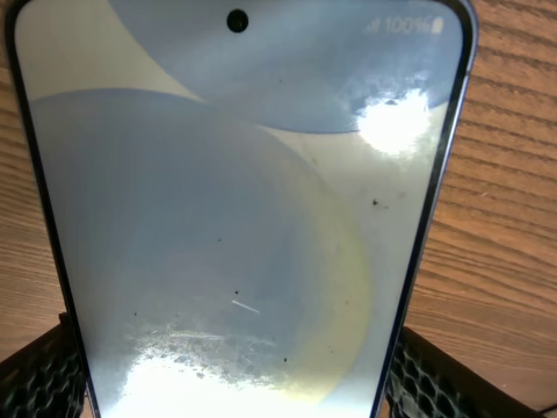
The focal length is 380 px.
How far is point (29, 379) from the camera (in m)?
0.07
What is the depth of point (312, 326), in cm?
8.4
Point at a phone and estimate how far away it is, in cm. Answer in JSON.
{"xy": [241, 121], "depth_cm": 6.4}
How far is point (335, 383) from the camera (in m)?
0.09
